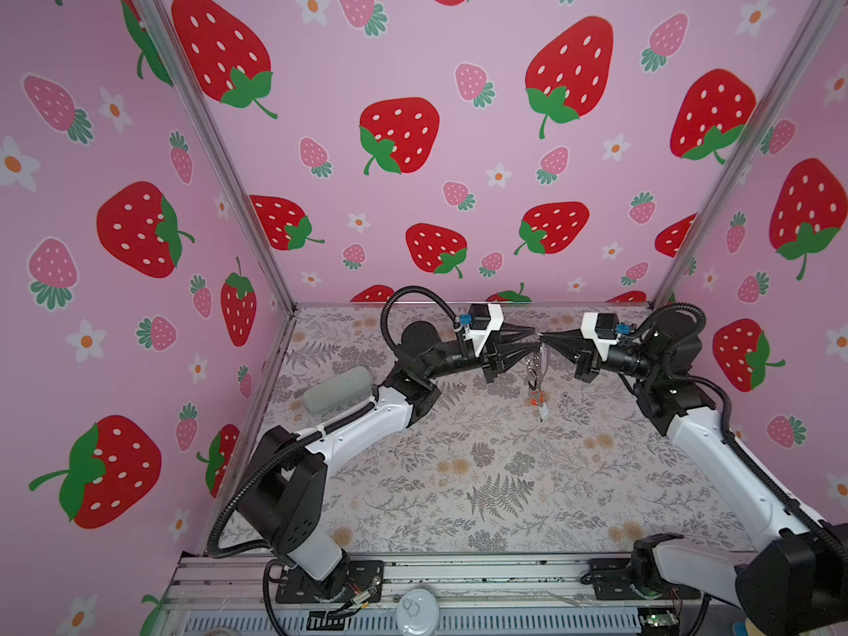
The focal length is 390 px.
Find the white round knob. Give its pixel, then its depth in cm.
(417, 610), 67.7 cm
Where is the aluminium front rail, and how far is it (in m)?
(203, 581), 0.769 m
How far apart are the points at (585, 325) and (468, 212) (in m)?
0.59
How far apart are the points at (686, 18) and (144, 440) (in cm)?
125.8
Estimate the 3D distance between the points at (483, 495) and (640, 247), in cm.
81.4
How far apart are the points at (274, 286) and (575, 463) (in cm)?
99.0
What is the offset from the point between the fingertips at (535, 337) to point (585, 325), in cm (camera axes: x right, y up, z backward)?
5.4, 1.8, 9.1
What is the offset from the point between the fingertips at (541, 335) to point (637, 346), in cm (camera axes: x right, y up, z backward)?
14.2, -1.9, 5.0
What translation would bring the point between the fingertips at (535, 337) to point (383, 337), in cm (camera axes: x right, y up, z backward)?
-24.0, 0.0, 9.5
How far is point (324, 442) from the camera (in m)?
0.48
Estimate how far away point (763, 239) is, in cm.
83.6
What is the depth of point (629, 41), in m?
0.75
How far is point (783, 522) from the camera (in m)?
0.42
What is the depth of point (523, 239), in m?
1.10
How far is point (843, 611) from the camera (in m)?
0.42
